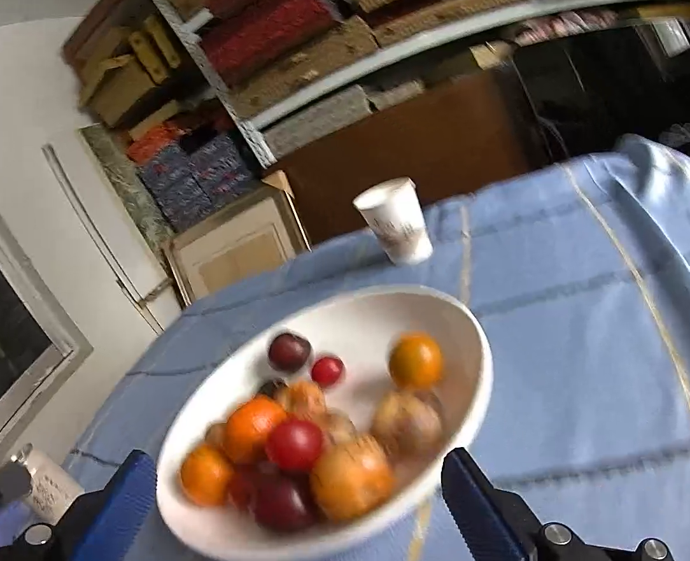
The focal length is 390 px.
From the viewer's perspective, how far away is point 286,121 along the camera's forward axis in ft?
4.356

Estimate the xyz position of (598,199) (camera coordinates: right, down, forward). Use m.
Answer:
(0.296, -0.107, 0.385)

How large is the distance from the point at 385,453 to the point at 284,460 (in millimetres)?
54

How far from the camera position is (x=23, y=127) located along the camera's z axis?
1.143 metres

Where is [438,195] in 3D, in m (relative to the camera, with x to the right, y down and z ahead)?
(0.307, -0.281, 1.240)

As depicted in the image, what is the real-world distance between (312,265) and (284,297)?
0.243ft

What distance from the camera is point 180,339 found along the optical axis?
598mm

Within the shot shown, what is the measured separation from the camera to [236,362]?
0.361 metres

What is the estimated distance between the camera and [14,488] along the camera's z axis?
10.8 cm

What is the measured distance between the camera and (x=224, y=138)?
1.444m

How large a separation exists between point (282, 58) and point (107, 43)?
86.5 centimetres

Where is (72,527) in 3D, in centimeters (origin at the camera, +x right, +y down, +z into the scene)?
(-6.0, 5.3, 5.8)

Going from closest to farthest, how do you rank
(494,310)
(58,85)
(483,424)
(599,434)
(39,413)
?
(599,434) < (483,424) < (494,310) < (39,413) < (58,85)

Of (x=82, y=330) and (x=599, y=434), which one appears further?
(x=82, y=330)

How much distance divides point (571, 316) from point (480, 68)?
1113 mm

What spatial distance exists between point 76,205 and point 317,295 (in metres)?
1.362

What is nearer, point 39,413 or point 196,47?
point 39,413

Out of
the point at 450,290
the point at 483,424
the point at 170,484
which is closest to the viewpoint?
the point at 483,424

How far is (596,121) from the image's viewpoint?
891mm

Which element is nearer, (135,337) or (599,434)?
(599,434)

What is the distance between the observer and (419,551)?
0.517 ft

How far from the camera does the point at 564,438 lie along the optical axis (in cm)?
17.7

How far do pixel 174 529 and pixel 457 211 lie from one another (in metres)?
0.480
